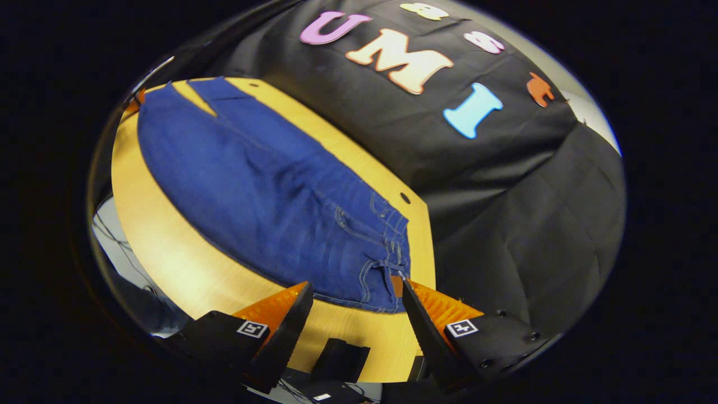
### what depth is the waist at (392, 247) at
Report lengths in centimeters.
40.9 cm

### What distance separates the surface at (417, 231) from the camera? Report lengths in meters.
0.569 m

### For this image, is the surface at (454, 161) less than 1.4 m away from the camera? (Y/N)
Y

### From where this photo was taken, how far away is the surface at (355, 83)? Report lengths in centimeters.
53.4 cm

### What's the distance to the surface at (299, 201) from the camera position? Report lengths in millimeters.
319 mm

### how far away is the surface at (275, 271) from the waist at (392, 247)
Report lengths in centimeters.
27.9 cm

